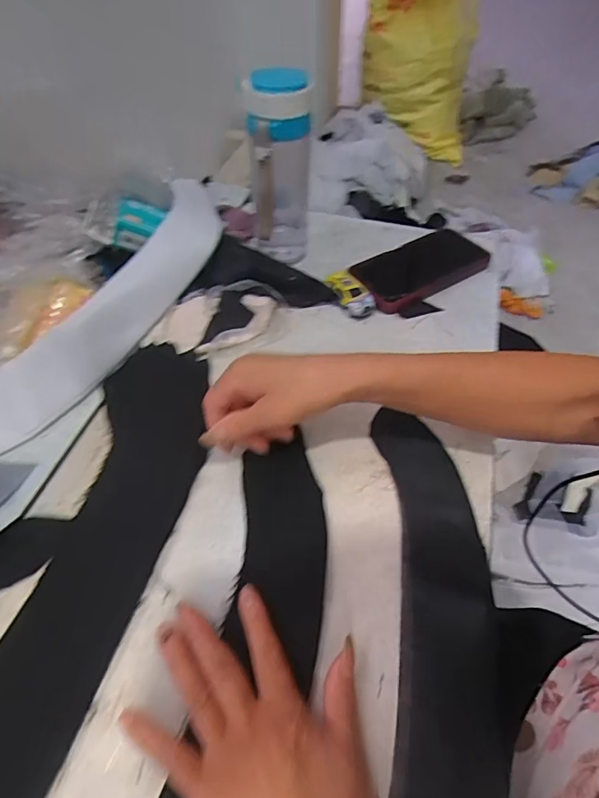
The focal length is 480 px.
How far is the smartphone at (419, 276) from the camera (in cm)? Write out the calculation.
Edge pixels: (375, 305), (486, 250)
Real size parallel to the image plane ≈ 14.2 cm
Size in the image = √((486 − 375)² + (305 − 250)²) = 124 px
Distance = focal length × real size / size in the image = 480 × 14.2 / 124 = 55.0 cm
